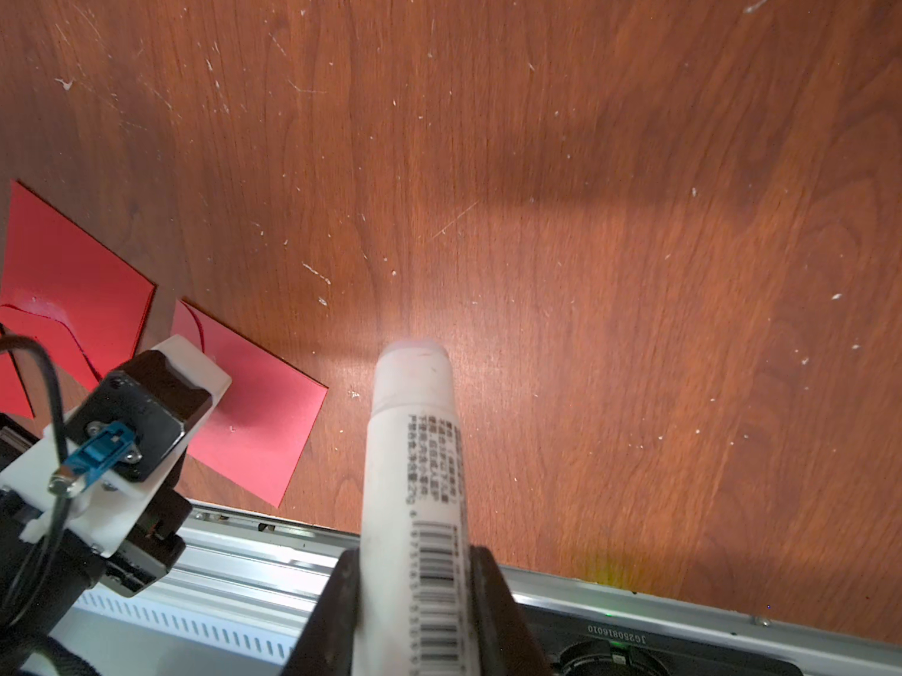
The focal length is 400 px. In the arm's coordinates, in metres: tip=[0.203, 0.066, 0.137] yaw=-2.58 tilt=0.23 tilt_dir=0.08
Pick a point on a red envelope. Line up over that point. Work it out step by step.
Red envelope: at (252, 436)
Spot straight below the gripper: (472, 362)
Gap right in the picture: about -0.145 m
Gap up in the picture: about -0.065 m
Picture right, in the arm's axes = (cos(yaw), sin(yaw)) = (cos(-2.58), sin(-2.58)) = (-0.846, -0.533)
Picture up, in the arm's axes = (-sin(yaw), cos(yaw)) = (0.533, -0.846)
Move = gap right * picture right + gap up * picture up = -0.145 * (-0.846, -0.533) + (-0.065) * (0.533, -0.846) = (0.088, 0.132) m
Goal = tip + move = (0.203, 0.066) + (0.088, 0.132) = (0.291, 0.198) m
Length of the move = sqrt(0.088^2 + 0.132^2) = 0.159 m
Lined up already (within 0.02 m)? 0.159 >= 0.02, so no
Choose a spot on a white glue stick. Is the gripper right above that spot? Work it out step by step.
White glue stick: at (414, 637)
Spot straight below the gripper: (472, 362)
Gap right in the picture: about 0.003 m
Gap up in the picture: about 0.015 m, after correcting for the viewing angle (in raw pixels, the point is below the landing spot)
Picture right, in the arm's axes = (cos(yaw), sin(yaw)) = (cos(-2.58), sin(-2.58)) = (-0.846, -0.533)
Picture up, in the arm's axes = (-sin(yaw), cos(yaw)) = (0.533, -0.846)
Move = gap right * picture right + gap up * picture up = 0.003 * (-0.846, -0.533) + 0.015 * (0.533, -0.846) = (0.005, -0.014) m
Goal = tip + move = (0.203, 0.066) + (0.005, -0.014) = (0.208, 0.052) m
Length of the move = sqrt(0.005^2 + (-0.014)^2) = 0.015 m
Lined up (within 0.02 m)? 0.015 < 0.02, so yes
